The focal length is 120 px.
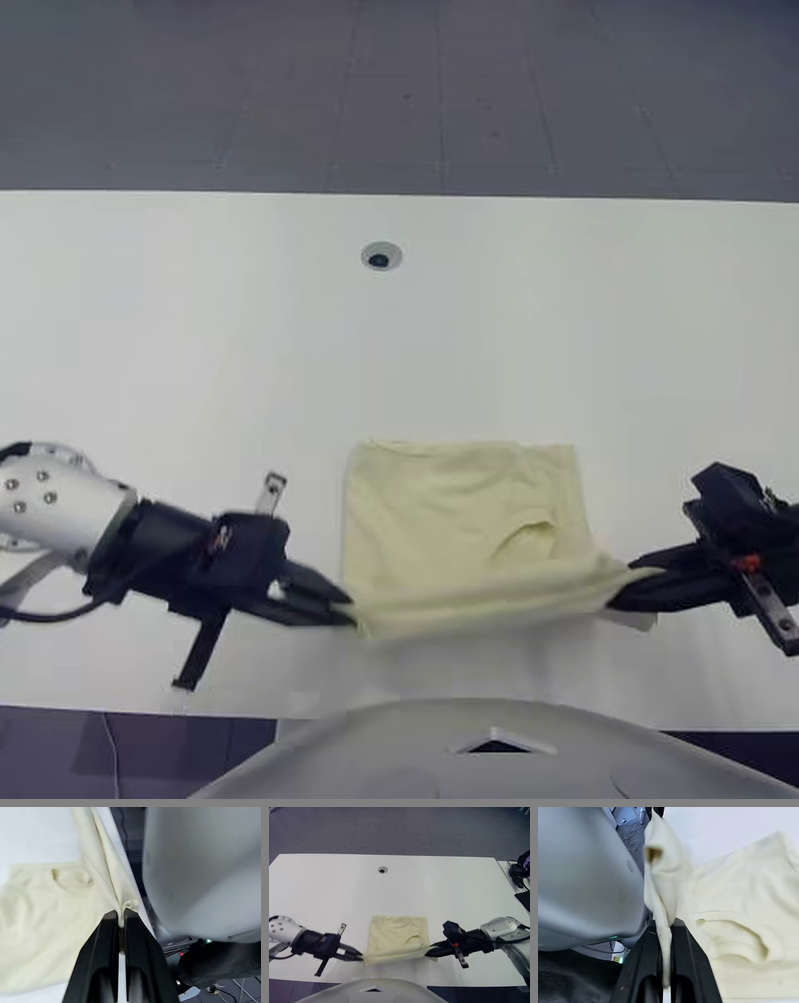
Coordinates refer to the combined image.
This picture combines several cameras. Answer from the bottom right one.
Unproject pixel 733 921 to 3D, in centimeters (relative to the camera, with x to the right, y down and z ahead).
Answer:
(9.6, 1.4, 18.2)

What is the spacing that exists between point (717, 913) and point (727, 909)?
0.055 ft

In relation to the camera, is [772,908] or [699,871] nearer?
[772,908]

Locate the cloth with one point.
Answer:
(660,888)

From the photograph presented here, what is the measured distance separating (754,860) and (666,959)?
0.815 ft

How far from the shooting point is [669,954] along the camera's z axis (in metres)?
0.062

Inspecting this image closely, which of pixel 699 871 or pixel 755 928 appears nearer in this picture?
pixel 755 928

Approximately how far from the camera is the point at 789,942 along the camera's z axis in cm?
15.3

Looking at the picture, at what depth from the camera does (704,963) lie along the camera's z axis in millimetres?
58

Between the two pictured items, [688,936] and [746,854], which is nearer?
[688,936]

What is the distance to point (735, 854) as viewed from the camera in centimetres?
23.5

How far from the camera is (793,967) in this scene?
142mm

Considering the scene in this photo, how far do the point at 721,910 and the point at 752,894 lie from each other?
0.054m

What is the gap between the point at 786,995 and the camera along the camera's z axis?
13.6 cm

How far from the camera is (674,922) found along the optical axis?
0.236 ft

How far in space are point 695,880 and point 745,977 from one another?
0.166m

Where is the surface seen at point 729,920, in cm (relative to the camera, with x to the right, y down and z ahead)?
(9.1, 1.2, 18.4)

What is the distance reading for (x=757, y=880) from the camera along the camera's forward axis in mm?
200
